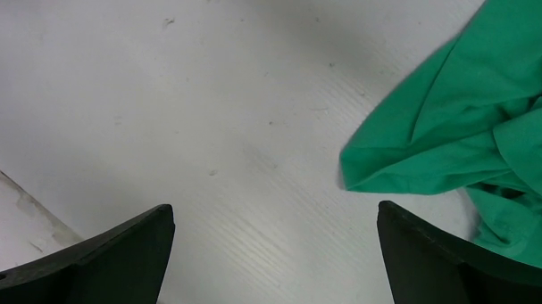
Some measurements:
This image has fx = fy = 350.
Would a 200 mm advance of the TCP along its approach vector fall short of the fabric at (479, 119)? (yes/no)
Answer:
No.
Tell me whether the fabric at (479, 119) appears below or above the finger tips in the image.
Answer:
Above.
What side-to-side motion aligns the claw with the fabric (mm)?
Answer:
147 mm right.
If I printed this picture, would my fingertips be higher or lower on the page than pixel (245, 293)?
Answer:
Higher.
